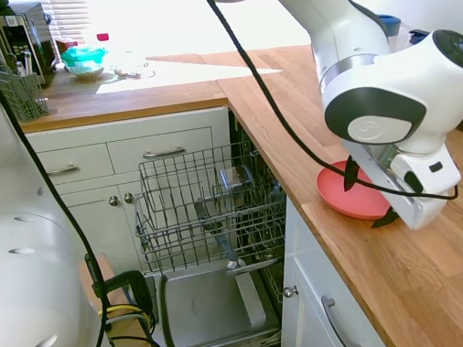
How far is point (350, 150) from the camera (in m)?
0.59
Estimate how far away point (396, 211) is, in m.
0.55
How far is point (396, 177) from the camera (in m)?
0.52
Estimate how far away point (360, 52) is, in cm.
40.0
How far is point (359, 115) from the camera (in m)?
0.38
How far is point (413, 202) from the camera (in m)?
0.50
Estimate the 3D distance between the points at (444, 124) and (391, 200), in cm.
16.6
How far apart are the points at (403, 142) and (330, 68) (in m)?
0.13
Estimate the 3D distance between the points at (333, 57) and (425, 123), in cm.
13.2
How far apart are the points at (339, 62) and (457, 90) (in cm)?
12.9
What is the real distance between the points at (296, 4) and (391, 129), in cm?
17.8
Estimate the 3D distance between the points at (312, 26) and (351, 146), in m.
0.22
